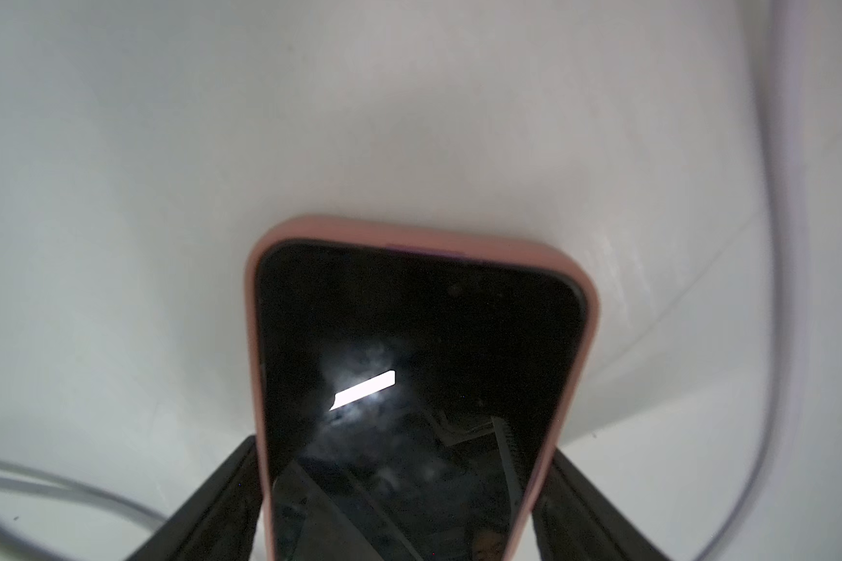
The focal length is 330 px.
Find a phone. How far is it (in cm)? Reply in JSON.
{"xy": [412, 481], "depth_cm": 8.9}
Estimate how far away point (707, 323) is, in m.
0.079
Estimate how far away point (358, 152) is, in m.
0.069
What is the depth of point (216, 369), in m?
0.092
